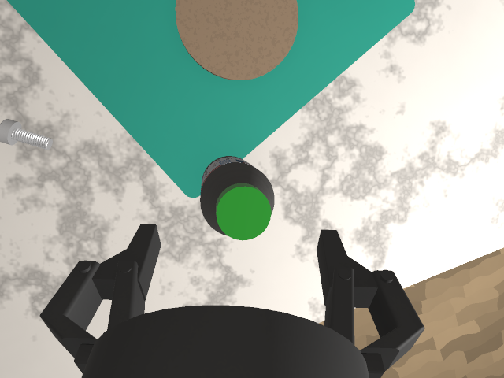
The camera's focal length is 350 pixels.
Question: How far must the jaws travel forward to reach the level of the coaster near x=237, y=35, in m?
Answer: 0.203 meters more.

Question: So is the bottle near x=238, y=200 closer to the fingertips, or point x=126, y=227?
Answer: the bottle near x=238, y=200

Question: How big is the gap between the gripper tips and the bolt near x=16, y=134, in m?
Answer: approx 0.223 meters

